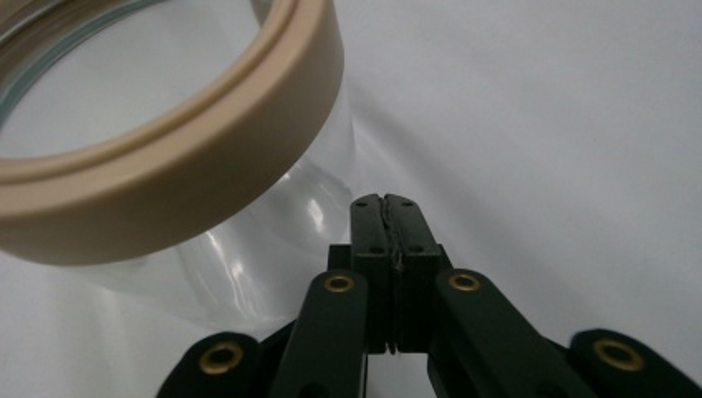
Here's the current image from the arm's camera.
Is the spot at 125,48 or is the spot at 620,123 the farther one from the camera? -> The spot at 125,48.
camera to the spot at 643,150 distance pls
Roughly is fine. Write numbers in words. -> Fourteen centimetres.
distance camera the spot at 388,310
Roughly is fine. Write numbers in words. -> Eight centimetres.
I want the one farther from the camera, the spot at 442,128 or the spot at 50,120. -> The spot at 50,120.
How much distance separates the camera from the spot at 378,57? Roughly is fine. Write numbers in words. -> Eighteen centimetres.
